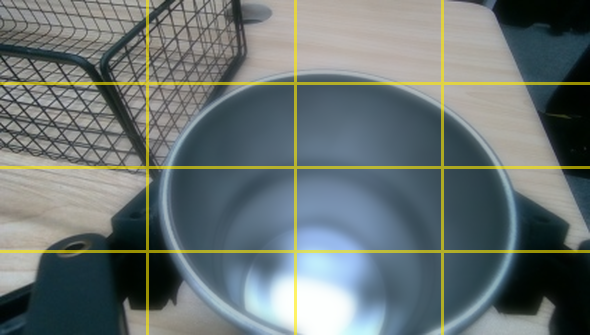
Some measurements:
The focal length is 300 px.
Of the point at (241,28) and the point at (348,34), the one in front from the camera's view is the point at (241,28).
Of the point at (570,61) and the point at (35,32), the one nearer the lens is the point at (35,32).
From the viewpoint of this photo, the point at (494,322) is 12.6 cm away.
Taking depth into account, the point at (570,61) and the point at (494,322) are 179.0 cm apart.
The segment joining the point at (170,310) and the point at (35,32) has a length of 31.0 cm.
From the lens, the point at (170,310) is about 12.9 cm away.
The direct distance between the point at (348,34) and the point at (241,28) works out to 10.4 cm.
